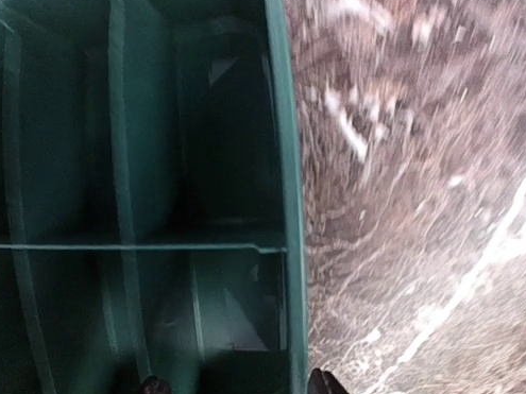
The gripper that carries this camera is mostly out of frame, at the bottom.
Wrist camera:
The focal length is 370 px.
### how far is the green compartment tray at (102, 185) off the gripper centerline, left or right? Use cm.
7.7 cm left.

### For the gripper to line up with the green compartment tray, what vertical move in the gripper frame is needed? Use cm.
0.9 cm up.

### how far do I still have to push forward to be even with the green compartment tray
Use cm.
12.6 cm.

